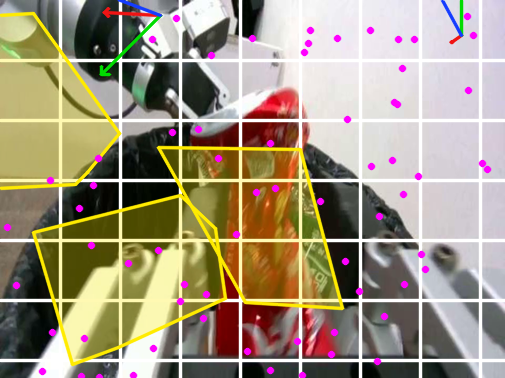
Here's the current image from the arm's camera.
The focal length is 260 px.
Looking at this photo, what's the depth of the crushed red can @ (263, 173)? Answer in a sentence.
I'd estimate 12.6 cm.
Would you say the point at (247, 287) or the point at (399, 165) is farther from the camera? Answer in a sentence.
It would be the point at (399, 165).
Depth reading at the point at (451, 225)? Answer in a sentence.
The depth is 35.6 cm.
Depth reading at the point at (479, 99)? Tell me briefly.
32.9 cm.
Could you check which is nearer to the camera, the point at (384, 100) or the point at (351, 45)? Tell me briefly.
The point at (384, 100), by the look of it.
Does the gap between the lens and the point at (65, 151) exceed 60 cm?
yes
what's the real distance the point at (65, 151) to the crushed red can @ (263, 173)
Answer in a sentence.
The distance is about 82.6 cm.
